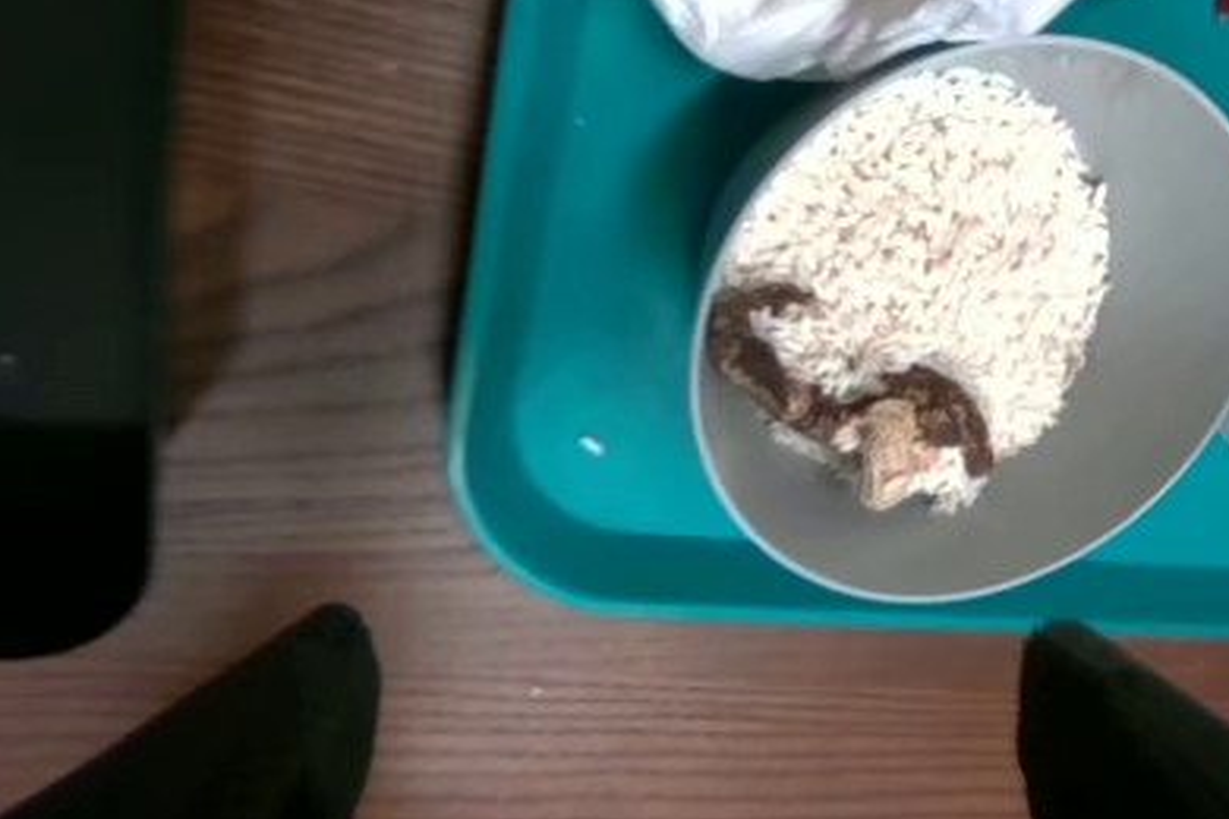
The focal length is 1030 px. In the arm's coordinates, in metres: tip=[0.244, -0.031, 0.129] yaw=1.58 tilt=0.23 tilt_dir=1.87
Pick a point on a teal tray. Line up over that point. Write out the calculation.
Teal tray: pixel (625, 124)
Going straight down, the gripper lands at: (559, 221)
Offset right in the picture ≈ 0.014 m
Offset up in the picture ≈ 0.020 m
Picture right, in the arm's axes = (cos(yaw), sin(yaw)) = (cos(1.58), sin(1.58)) = (-0.009, 1.000)
Picture up, in the arm's axes = (-sin(yaw), cos(yaw)) = (-1.000, -0.009)
Move = offset right × picture right + offset up × picture up = 0.014 × (-0.009, 1.000) + 0.020 × (-1.000, -0.009) = (-0.020, 0.014) m
Goal = tip + move = (0.244, -0.031) + (-0.020, 0.014) = (0.224, -0.017) m
Length of the move = √((-0.020)² + 0.014²) = 0.024 m
Lined up before moving (within 0.02 m)? 0.024 ≥ 0.02, so no
